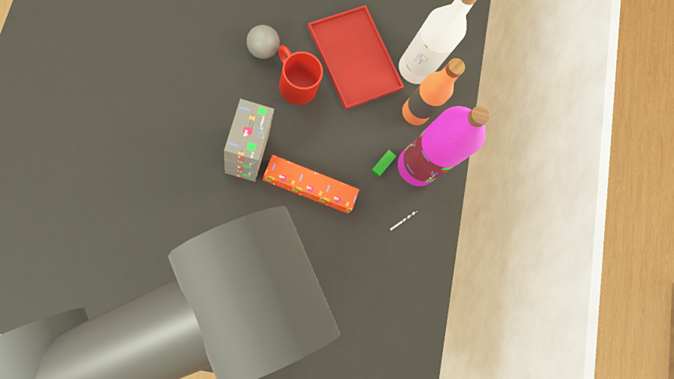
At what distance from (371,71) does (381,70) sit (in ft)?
0.072

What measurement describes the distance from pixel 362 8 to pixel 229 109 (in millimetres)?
371

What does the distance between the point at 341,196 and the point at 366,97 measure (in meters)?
0.235

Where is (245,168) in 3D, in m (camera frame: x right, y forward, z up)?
(-0.167, 1.040, 0.039)

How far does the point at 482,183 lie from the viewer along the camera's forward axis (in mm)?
1703

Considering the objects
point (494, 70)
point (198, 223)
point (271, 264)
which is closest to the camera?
point (271, 264)

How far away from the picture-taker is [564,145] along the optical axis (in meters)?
1.278

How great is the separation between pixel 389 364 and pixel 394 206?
310mm

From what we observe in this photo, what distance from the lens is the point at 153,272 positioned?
1.051 metres

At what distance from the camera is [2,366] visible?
1.571ft

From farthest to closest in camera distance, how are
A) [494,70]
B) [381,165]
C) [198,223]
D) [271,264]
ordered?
[494,70], [381,165], [198,223], [271,264]

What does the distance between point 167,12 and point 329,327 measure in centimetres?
94.1

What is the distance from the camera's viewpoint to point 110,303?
1027 mm

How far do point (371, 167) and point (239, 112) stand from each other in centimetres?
31.9

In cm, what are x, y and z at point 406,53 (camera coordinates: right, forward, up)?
(14.5, 118.3, 28.4)

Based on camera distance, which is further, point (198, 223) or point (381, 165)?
point (381, 165)

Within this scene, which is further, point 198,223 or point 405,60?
point 405,60

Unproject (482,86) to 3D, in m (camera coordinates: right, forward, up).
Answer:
(0.485, 1.893, 0.342)

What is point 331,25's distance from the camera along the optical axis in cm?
122.4

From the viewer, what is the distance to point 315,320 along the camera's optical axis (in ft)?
1.354

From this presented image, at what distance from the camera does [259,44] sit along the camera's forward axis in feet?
3.687

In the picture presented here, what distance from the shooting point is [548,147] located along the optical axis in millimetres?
1348

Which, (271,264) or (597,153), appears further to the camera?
(597,153)
